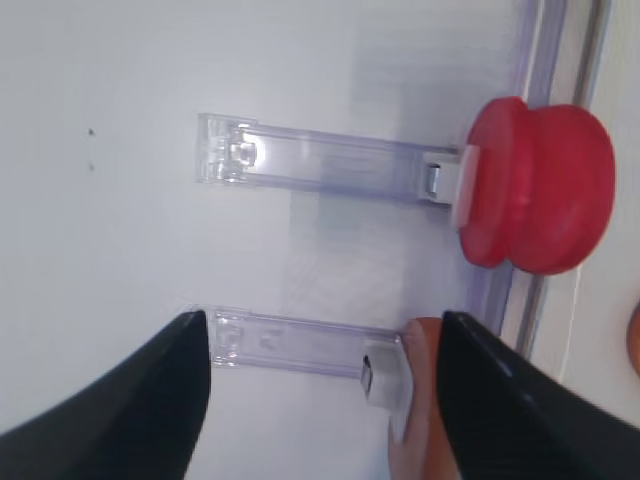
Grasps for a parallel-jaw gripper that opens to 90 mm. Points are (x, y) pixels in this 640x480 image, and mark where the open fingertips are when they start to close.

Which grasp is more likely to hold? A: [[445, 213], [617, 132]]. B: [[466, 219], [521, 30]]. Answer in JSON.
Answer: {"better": "A", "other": "finger_hits_object"}

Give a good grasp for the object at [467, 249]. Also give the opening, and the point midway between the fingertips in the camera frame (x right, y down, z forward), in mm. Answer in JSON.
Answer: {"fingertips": [[485, 276], [544, 89]], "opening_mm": 90, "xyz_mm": [90, -14, 230]}

